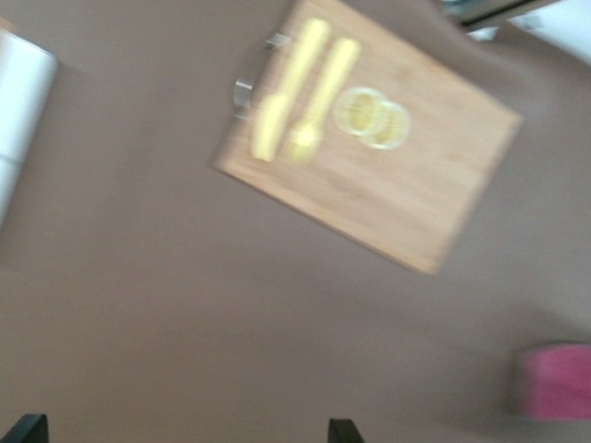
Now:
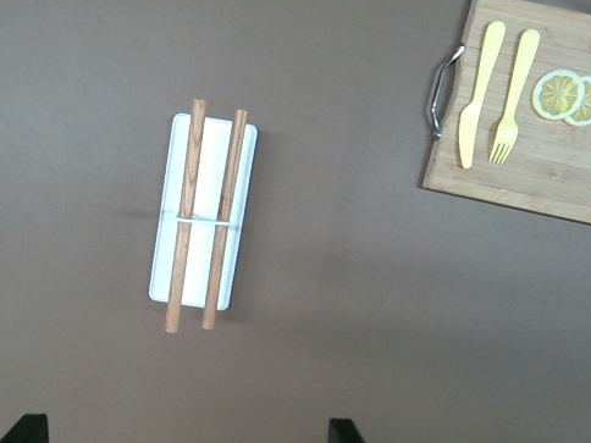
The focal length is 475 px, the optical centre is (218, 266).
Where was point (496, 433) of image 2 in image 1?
[244, 429]
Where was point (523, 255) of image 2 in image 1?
[302, 262]
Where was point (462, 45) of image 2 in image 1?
[281, 33]
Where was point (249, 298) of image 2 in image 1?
[11, 239]
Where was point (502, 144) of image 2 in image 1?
[302, 145]
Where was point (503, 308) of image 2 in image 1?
[274, 309]
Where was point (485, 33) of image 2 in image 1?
[307, 28]
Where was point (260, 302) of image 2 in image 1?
[23, 246]
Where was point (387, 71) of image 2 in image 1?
[205, 36]
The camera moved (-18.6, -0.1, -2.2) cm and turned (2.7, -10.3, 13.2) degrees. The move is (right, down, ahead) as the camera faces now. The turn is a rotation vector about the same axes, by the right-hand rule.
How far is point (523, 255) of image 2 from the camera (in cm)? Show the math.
In image 1: (302, 262)
Lens distortion: small
Without the rotation = (302, 262) rotated by (-2.7, 10.3, -13.2) degrees = (392, 254)
Shift in x = 392 - 523 = -131 px
Pixels from centre = 392 - 218 = 174 px
Depth = (focal length * move right - pixels from centre * move ahead) / shift = (475 * (-18.6) - 174 * (-2.2)) / (-131) = (-8835 - (-382.8)) / (-131) = -8452.2 / (-131) = 64.5 cm
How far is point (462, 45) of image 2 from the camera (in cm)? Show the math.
In image 1: (281, 33)
Lens distortion: small
Without the rotation = (281, 33) rotated by (-2.7, 10.3, -13.2) degrees = (314, 35)
Shift in x = 314 - 462 = -148 px
Pixels from centre = 314 - 218 = 96 px
Depth = (focal length * move right - pixels from centre * move ahead) / shift = (475 * (-18.6) - 96 * (-2.2)) / (-148) = (-8835 - (-211.2)) / (-148) = -8623.8 / (-148) = 58.3 cm
